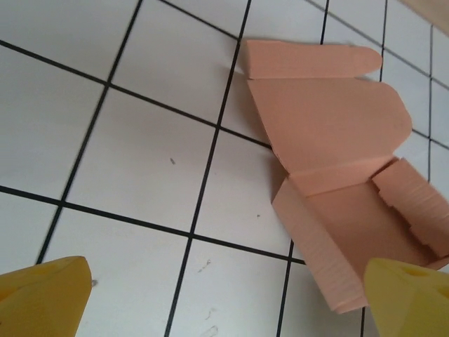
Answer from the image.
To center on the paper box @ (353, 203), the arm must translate right.
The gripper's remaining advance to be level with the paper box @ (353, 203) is 18.3 centimetres.
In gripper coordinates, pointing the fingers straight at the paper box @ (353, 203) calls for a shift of 13.8 centimetres to the right and 9.3 centimetres down.
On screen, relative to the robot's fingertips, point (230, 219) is higher.
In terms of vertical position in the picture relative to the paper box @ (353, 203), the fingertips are further down.
